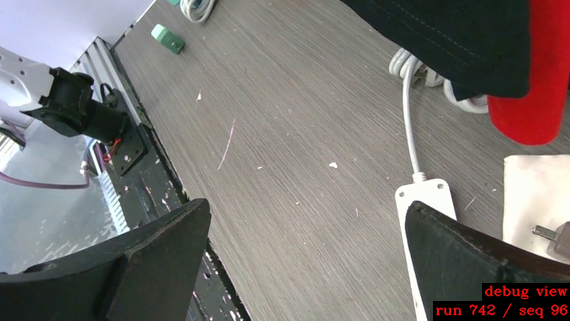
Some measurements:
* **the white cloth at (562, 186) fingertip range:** 25.3 cm
